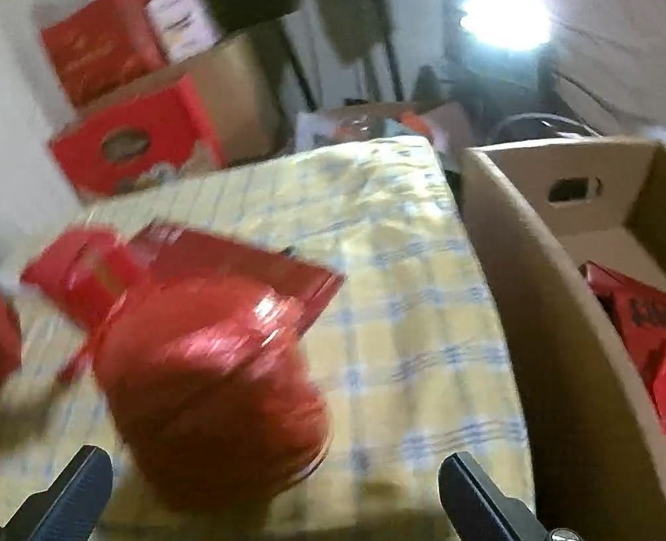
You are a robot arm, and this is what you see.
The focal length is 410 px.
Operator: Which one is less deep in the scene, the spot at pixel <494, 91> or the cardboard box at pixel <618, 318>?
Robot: The cardboard box at pixel <618, 318> is closest.
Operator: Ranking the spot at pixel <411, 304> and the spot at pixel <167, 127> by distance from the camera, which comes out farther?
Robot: That would be the spot at pixel <167, 127>.
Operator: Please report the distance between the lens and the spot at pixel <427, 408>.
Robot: About 0.193 m from the camera.
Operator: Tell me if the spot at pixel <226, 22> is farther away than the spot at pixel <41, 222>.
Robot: yep
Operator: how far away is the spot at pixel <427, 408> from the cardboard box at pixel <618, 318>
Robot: It's about 0.175 m.
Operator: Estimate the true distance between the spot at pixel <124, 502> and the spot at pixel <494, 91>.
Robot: That's roughly 0.673 m.
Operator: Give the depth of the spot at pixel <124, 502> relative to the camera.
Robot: Somewhere near 0.178 m.
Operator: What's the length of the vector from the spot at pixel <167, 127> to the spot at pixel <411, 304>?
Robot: Roughly 0.643 m in a straight line.
